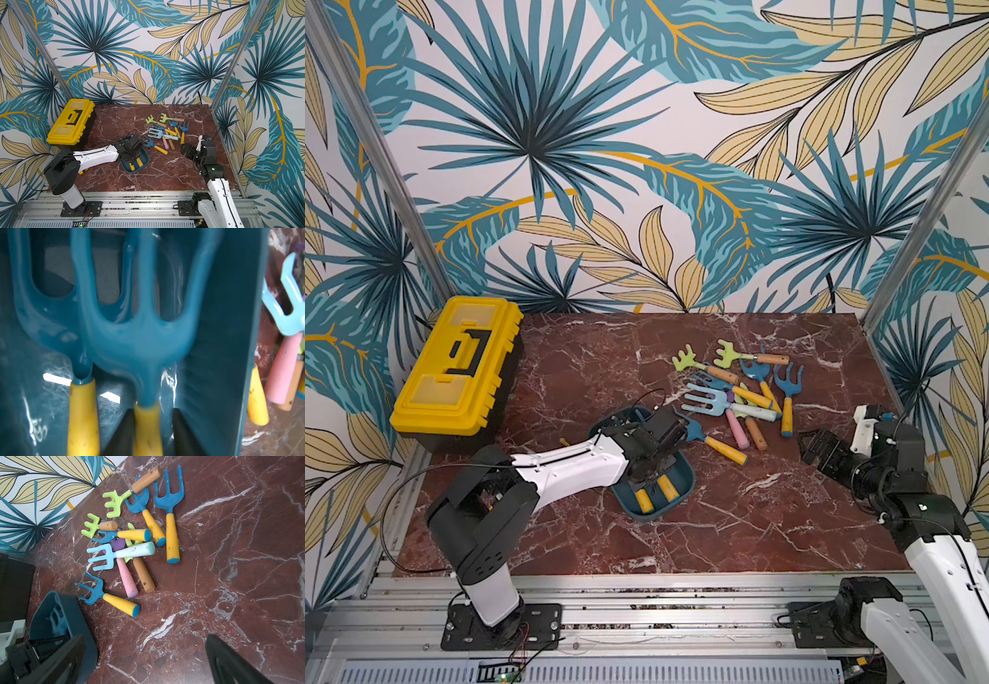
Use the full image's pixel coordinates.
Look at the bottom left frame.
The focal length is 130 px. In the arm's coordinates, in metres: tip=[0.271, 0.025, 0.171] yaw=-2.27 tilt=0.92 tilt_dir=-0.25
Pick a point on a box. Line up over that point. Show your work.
Box: at (75, 613)
Going straight down, the gripper lands at: (190, 627)
Offset right in the picture ≈ -0.291 m
Offset up in the picture ≈ 0.022 m
Picture right, in the arm's axes = (cos(yaw), sin(yaw)) = (cos(-2.27), sin(-2.27)) = (-0.644, -0.765)
Picture up, in the arm's axes = (-sin(yaw), cos(yaw)) = (0.765, -0.644)
Move = offset right × picture right + offset up × picture up = -0.291 × (-0.644, -0.765) + 0.022 × (0.765, -0.644) = (0.204, 0.208) m
New position = tip + move = (0.271, 0.025) + (0.204, 0.208) = (0.475, 0.233) m
Distance to move = √(0.204² + 0.208²) = 0.291 m
Already lined up (within 0.02 m)? 0.291 ≥ 0.02, so no
